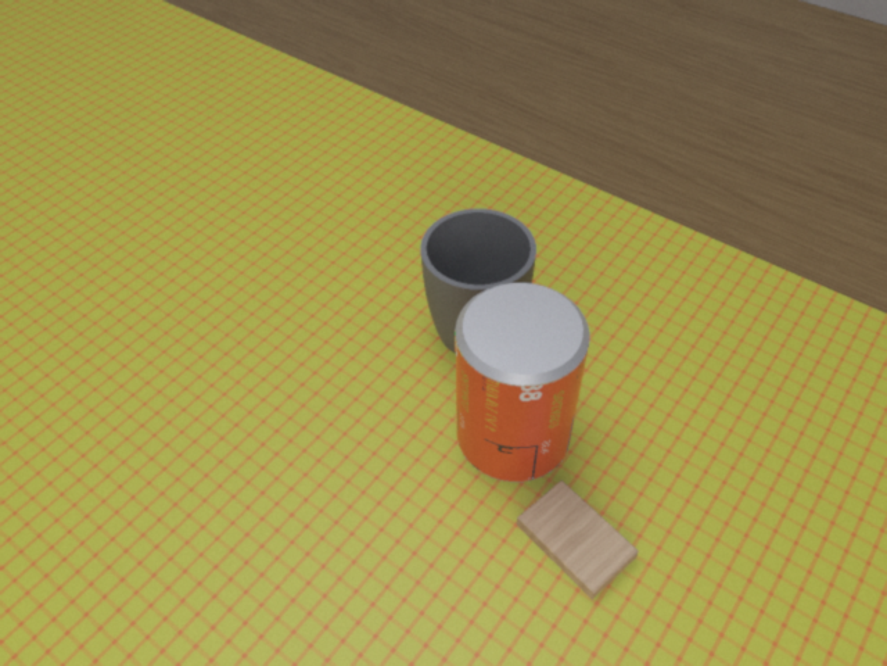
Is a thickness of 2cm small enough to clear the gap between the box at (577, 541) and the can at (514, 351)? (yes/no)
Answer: no
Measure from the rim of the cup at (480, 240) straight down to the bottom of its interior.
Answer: ~8cm
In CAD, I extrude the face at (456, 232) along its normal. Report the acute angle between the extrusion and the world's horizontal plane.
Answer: ~1°
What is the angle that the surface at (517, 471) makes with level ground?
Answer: ~90°
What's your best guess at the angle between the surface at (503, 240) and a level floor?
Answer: ~88°
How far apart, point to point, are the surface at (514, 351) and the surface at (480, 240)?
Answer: ~15cm
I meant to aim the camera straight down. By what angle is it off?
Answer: ~40°
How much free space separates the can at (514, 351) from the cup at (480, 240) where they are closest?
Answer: ~2cm
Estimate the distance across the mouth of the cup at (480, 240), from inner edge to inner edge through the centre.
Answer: ~7cm
